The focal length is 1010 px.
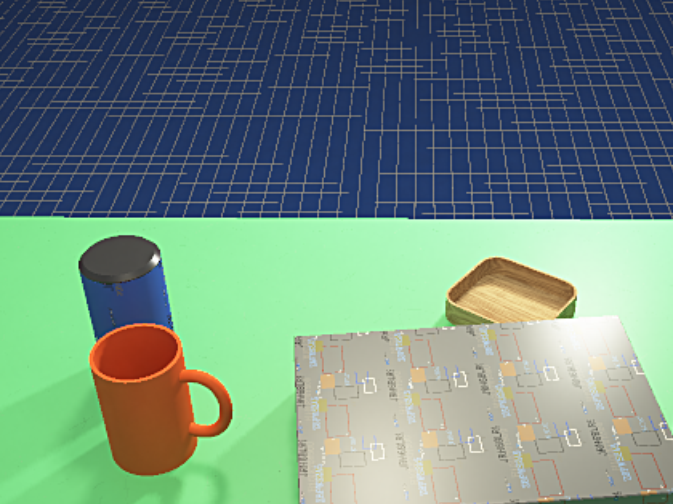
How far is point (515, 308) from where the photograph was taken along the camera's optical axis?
932 millimetres

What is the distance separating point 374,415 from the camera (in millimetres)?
743

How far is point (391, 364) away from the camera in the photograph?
79.0cm

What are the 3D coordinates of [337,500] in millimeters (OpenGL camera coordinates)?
(0, -168, -677)

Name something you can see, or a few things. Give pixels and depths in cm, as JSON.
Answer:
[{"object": "mug", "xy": [151, 404], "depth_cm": 74.1}, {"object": "box", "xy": [483, 445], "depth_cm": 71.3}, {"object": "tray", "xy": [508, 295], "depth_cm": 94.9}]

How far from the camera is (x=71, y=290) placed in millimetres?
988

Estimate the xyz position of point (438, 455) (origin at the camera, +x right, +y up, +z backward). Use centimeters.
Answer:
(7.2, -14.4, -70.7)

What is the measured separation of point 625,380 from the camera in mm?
764

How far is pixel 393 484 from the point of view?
686 millimetres

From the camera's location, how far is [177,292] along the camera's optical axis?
0.979m

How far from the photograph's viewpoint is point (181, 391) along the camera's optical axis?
76.0 cm
